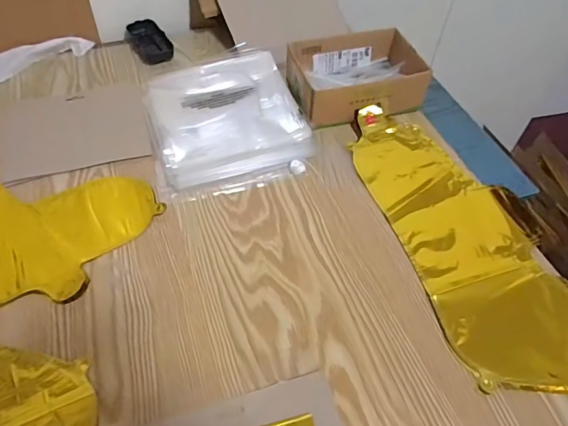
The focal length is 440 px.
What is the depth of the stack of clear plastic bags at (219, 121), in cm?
66.4
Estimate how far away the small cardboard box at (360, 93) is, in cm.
68.3
